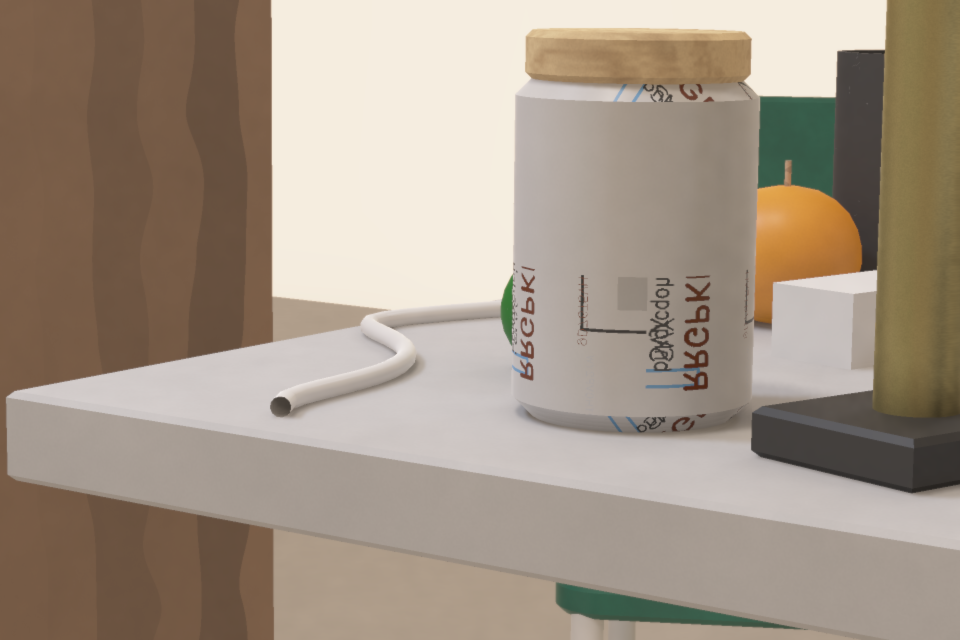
- depth of the jar located at 635,228: 69.2 cm
- depth of the surface at 129,180: 128.3 cm
- depth of the surface at 454,306: 92.7 cm
- depth of the surface at 876,56: 93.1 cm
- depth of the surface at 874,415: 65.9 cm
